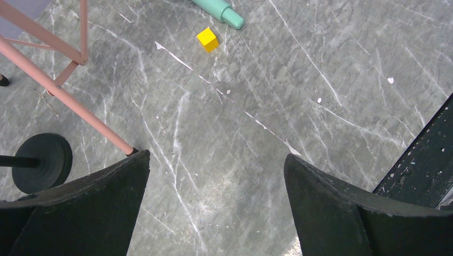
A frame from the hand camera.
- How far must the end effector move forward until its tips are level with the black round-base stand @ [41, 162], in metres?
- 0.121 m.
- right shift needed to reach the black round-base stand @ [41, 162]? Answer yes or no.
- No.
